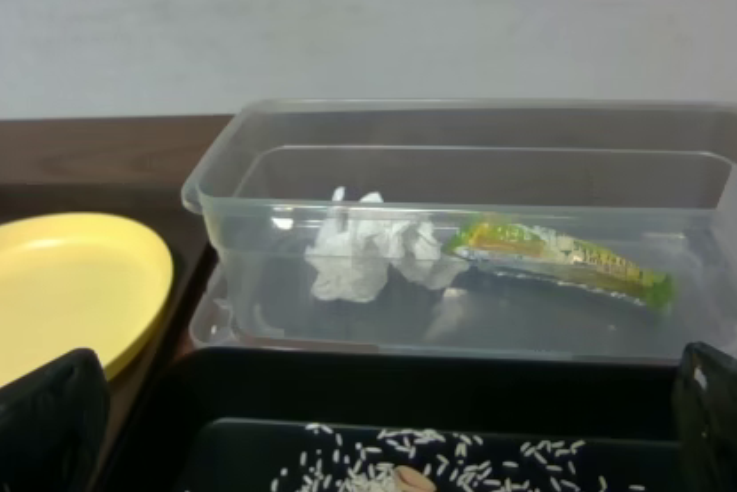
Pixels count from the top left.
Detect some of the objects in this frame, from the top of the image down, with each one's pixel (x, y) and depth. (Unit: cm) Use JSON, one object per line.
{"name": "green snack wrapper", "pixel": [494, 246], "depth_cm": 28.1}
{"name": "crumpled white tissue", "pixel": [352, 258], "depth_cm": 29.1}
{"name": "brown nut shell", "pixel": [411, 476], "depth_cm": 25.5}

